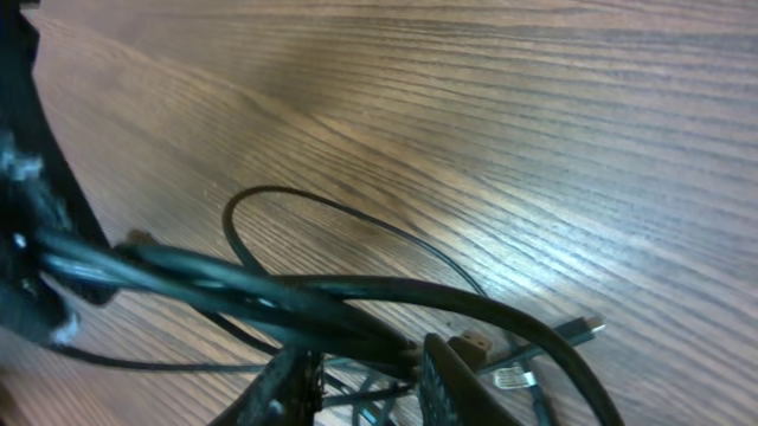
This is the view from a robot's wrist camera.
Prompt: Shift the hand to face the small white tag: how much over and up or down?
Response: Needs 72 millimeters right and 95 millimeters down to point at the small white tag.

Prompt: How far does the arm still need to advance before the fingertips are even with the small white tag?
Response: 76 millimeters along the approach axis.

